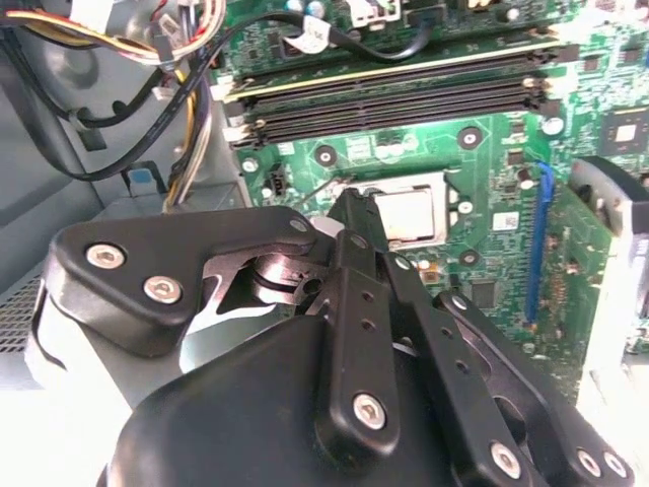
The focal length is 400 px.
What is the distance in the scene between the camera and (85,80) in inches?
8.92

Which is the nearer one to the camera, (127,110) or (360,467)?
(360,467)

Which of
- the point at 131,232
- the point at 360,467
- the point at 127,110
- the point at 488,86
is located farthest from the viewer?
the point at 127,110

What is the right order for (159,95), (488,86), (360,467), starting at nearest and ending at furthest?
(360,467)
(488,86)
(159,95)

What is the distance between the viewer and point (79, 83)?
22.8 cm

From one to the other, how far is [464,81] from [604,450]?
0.160 m

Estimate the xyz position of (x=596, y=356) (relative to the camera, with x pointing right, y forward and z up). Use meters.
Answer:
(0.123, 0.179, -0.052)

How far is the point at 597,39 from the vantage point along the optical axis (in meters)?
0.173

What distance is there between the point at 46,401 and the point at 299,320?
99 millimetres

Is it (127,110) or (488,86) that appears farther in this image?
(127,110)

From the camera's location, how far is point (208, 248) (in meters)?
0.088

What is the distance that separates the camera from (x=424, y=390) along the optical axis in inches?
3.26

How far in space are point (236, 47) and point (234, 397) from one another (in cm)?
18.1

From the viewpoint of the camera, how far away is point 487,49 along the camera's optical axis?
156 millimetres

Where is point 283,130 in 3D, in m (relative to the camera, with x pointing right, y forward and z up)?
(-0.021, 0.210, 0.058)

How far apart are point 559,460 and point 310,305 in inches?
2.53

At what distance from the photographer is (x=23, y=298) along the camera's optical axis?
0.179 meters

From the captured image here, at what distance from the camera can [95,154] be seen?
25.0cm

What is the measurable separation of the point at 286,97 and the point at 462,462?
177 millimetres

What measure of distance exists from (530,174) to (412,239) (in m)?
0.072

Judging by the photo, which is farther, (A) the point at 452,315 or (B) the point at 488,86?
(B) the point at 488,86

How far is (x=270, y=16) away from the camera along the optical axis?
177mm

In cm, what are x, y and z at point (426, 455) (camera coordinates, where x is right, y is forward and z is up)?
(1.8, 6.9, -3.7)
